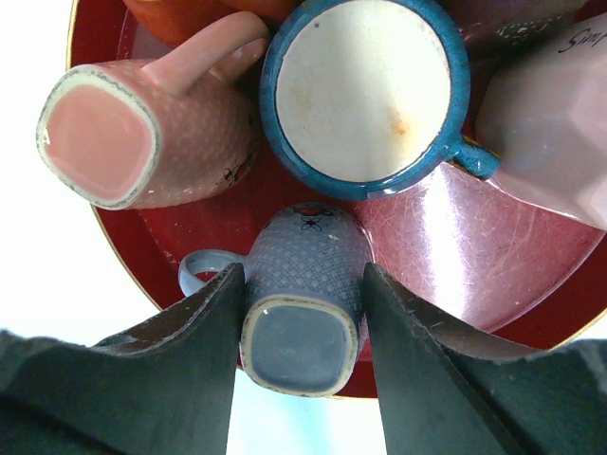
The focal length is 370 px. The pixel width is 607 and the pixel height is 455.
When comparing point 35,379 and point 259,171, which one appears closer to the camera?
point 35,379

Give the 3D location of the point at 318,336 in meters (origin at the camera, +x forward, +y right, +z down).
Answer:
(0.117, 0.003, 0.034)

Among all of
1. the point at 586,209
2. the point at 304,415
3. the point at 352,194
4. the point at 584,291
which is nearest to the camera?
the point at 586,209

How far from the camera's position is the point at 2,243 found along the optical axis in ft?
0.81

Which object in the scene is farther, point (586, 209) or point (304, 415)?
point (304, 415)

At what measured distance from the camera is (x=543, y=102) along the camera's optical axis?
12.1 centimetres

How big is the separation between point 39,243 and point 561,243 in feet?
1.04

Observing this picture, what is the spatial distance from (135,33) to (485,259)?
0.734 ft

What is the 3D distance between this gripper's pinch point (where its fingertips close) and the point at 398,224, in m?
0.08

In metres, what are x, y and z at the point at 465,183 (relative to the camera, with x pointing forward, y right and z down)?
(0.195, 0.083, -0.025)

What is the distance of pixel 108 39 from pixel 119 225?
0.323ft

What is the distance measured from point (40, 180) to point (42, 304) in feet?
0.29

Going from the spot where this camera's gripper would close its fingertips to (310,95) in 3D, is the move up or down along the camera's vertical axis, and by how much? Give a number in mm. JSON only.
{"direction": "up", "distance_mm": 65}

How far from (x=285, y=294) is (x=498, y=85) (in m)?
0.13

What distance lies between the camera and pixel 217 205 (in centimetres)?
21.7

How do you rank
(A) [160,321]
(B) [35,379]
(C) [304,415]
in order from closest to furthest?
(B) [35,379], (A) [160,321], (C) [304,415]

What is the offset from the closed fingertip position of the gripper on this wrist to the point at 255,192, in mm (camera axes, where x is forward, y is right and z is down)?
(62, -29, -38)

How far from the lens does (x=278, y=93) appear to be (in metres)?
0.14

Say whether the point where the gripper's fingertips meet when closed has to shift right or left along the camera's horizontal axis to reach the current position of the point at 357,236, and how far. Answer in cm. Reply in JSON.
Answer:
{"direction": "right", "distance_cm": 2.3}

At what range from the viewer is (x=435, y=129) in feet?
0.43

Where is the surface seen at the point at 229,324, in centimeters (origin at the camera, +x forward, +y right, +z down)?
(8.6, -1.8, 2.2)

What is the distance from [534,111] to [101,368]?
0.473 ft

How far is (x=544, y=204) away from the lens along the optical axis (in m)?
0.14

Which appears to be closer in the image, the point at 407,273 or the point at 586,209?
the point at 586,209

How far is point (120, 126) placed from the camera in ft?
0.39

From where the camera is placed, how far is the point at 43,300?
0.26 metres

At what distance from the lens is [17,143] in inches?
8.77
